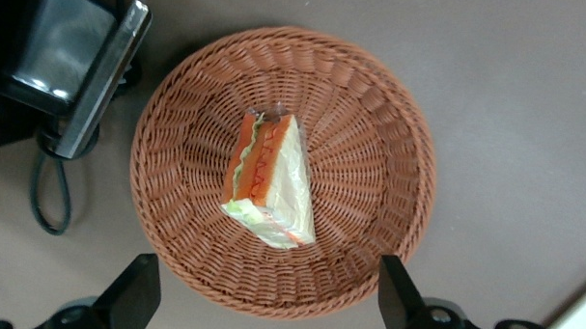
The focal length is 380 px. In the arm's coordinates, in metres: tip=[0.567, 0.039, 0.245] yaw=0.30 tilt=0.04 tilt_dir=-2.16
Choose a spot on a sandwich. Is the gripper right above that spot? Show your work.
Sandwich: pixel (267, 181)
Spot straight below the gripper: (290, 166)
Offset right in the picture ≈ -0.016 m
Offset up in the picture ≈ -0.004 m
Picture right, in the arm's axes = (cos(yaw), sin(yaw)) = (cos(0.30), sin(0.30)) = (0.955, 0.296)
Picture up, in the arm's axes = (-sin(yaw), cos(yaw)) = (-0.296, 0.955)
Move = offset right × picture right + offset up × picture up = -0.016 × (0.955, 0.296) + (-0.004) × (-0.296, 0.955) = (-0.014, -0.009) m
New position = tip + move = (0.567, 0.039) + (-0.014, -0.009) = (0.553, 0.030) m
Length of the move = √((-0.014)² + (-0.009)²) = 0.017 m
Lined up (within 0.02 m)? 0.017 < 0.02, so yes
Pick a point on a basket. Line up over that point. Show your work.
Basket: pixel (350, 170)
Spot straight below the gripper: (290, 166)
Offset right in the picture ≈ 0.059 m
Offset up in the picture ≈ -0.022 m
Picture right, in the arm's axes = (cos(yaw), sin(yaw)) = (cos(0.30), sin(0.30)) = (0.955, 0.296)
Picture up, in the arm's axes = (-sin(yaw), cos(yaw)) = (-0.296, 0.955)
Move = offset right × picture right + offset up × picture up = 0.059 × (0.955, 0.296) + (-0.022) × (-0.296, 0.955) = (0.063, -0.004) m
New position = tip + move = (0.567, 0.039) + (0.063, -0.004) = (0.630, 0.035) m
Length of the move = √(0.063² + (-0.004)²) = 0.063 m
Lined up before moving (within 0.02 m)? 0.063 ≥ 0.02, so no
